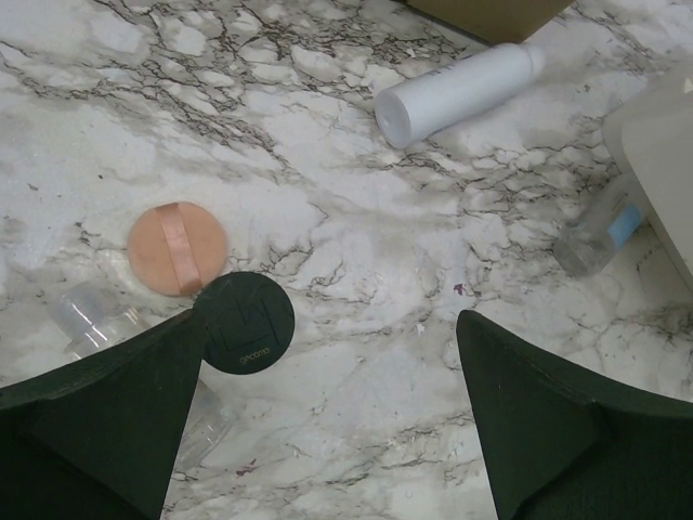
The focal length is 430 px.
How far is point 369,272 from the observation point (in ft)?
1.028

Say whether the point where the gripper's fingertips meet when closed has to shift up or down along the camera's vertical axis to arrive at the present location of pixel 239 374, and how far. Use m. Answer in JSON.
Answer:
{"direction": "down", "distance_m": 0.046}

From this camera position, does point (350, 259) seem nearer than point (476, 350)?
No

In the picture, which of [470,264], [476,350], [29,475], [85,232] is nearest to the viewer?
[29,475]

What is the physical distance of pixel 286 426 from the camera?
0.282 metres

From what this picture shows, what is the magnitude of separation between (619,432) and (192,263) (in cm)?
24.6

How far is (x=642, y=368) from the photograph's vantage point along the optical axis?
1.255 ft

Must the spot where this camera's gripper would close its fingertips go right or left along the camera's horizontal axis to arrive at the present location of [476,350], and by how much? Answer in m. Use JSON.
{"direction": "right", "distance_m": 0.045}

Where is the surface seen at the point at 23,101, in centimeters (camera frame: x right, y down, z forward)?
(-20.1, -10.1, 25.8)

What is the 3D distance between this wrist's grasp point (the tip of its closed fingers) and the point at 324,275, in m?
0.154

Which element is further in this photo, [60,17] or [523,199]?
[523,199]

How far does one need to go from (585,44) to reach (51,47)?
0.450 metres

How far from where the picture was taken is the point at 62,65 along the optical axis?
267 mm

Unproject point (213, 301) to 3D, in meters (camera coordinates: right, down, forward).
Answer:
(-0.081, 0.022, 0.252)

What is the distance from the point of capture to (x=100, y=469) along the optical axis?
86 millimetres

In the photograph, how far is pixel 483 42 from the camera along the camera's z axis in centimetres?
37.0

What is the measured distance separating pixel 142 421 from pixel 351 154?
25.4 centimetres

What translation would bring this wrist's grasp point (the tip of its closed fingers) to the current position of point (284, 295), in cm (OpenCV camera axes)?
(-3.4, 0.0, 11.6)

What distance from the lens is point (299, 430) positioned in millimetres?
284

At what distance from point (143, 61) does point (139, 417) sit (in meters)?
0.265

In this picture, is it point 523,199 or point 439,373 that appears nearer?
point 439,373

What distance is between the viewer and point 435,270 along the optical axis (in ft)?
1.083

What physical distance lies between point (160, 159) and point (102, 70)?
0.223 feet

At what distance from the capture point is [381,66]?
0.337 metres

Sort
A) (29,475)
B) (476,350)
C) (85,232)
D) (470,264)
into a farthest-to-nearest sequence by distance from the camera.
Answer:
(470,264) > (85,232) > (476,350) > (29,475)

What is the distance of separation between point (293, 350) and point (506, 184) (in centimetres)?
22.4

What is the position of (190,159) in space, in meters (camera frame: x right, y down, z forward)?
(-0.107, -0.071, 0.284)
